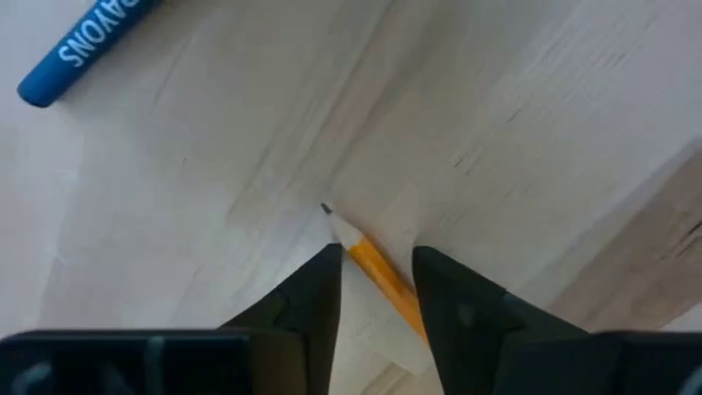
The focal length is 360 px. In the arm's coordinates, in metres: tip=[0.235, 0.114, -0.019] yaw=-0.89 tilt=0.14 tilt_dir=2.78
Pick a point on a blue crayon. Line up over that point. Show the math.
Blue crayon: pixel (92, 46)
Spot straight below the gripper: (386, 262)
Gap right in the picture ~ -0.074 m
Gap up in the picture ~ 0.061 m
Picture right, in the arm's axes = (cos(yaw), sin(yaw)) = (cos(-0.89), sin(-0.89)) = (0.629, -0.777)
Picture up, in the arm's axes = (-sin(yaw), cos(yaw)) = (0.777, 0.629)
Move = gap right * picture right + gap up * picture up = -0.074 * (0.629, -0.777) + 0.061 * (0.777, 0.629) = (0.001, 0.096) m
New position = tip + move = (0.235, 0.114) + (0.001, 0.096) = (0.236, 0.210) m
Length of the move = sqrt(0.001**2 + 0.096**2) = 0.096 m
Lined up already (within 0.02 m)? 0.096 >= 0.02, so no
